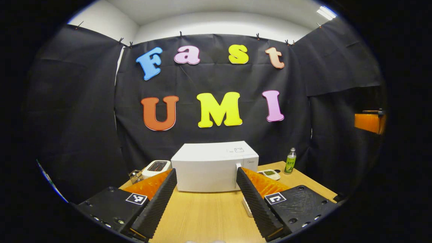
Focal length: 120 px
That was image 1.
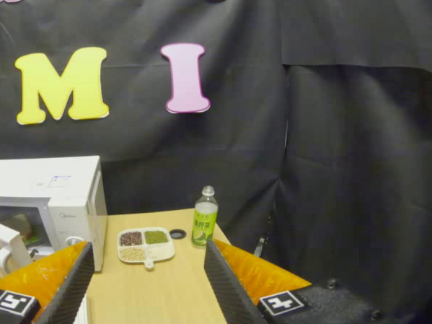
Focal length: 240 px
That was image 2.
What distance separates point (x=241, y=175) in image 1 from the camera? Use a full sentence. The camera is separated from point (x=241, y=175) in image 1 by 13.6cm.
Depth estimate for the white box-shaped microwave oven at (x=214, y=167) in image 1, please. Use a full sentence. The estimated depth of the white box-shaped microwave oven at (x=214, y=167) in image 1 from the camera is 48.7cm.
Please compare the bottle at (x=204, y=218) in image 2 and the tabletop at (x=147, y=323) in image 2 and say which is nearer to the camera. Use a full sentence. The nearer to the camera, of the bottle at (x=204, y=218) in image 2 and the tabletop at (x=147, y=323) in image 2, is the tabletop.
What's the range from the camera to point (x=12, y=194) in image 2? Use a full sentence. Relative to the camera, point (x=12, y=194) in image 2 sits at a depth of 33.9cm.
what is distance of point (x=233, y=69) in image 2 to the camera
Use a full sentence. Relative to the camera, point (x=233, y=69) in image 2 sits at a depth of 86.1cm.
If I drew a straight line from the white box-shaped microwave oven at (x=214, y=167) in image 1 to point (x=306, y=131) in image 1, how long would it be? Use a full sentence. The Euclidean distance from the white box-shaped microwave oven at (x=214, y=167) in image 1 to point (x=306, y=131) in image 1 measures 93.5cm.
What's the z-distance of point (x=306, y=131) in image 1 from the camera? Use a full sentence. Point (x=306, y=131) in image 1 sits 88.6cm from the camera.
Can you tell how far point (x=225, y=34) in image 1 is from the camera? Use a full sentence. The distance from the camera to point (x=225, y=34) in image 1 is 87.8cm.
